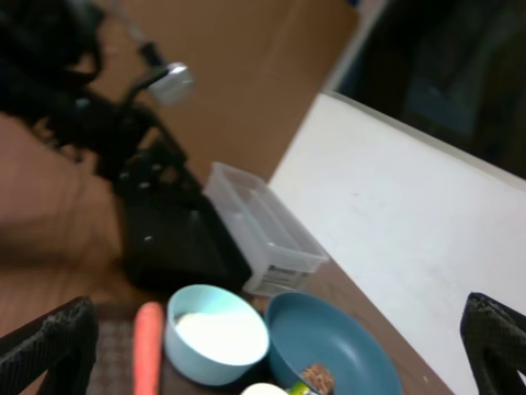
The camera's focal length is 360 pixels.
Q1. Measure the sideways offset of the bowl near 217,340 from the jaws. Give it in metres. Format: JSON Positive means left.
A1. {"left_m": 0.077}

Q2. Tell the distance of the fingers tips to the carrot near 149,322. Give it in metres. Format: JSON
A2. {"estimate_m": 0.319}

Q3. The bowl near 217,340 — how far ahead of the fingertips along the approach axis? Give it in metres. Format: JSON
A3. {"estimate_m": 0.237}

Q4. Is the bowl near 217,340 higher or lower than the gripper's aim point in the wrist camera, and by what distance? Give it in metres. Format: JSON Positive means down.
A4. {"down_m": 0.257}

